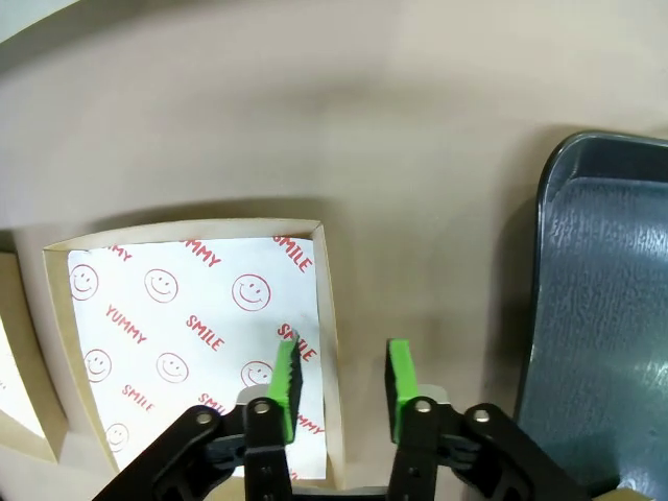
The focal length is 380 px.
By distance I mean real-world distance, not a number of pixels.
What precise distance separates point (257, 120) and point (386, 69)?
2.26 inches

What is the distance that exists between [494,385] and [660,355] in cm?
11.7

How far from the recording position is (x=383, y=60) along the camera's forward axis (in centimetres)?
14.0

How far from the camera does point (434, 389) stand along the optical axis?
11.3 centimetres

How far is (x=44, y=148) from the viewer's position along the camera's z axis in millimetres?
152

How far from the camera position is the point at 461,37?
0.446 ft

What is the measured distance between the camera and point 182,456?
3.08 inches

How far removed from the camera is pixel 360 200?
0.507ft

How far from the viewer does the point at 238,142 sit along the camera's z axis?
15.0cm

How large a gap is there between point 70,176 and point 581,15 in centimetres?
26.6

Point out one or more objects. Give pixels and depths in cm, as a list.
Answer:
- tray (611,313): 16.0 cm

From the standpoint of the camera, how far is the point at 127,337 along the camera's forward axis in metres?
0.173

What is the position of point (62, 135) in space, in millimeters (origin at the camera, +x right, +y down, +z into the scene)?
(-142, -63, 150)

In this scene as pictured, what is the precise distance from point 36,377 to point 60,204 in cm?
10.9

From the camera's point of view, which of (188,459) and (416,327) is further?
(416,327)

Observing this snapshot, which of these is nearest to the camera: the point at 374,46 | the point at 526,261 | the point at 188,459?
the point at 188,459

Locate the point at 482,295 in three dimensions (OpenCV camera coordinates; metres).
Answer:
(0.065, 0.017, 0.163)

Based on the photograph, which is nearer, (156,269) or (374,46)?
(374,46)
